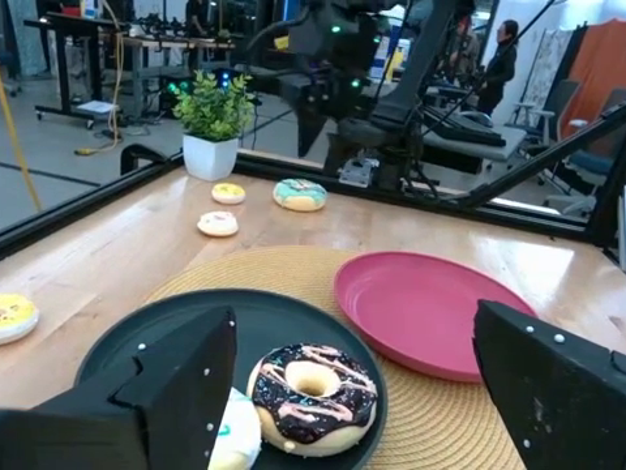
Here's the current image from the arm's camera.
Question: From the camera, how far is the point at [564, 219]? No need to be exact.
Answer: 74 centimetres

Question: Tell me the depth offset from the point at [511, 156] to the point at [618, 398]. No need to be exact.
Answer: -100 centimetres

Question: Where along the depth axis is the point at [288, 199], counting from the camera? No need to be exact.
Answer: 63 centimetres

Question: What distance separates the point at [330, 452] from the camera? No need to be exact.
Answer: 24 centimetres

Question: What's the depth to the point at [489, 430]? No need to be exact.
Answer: 30 centimetres

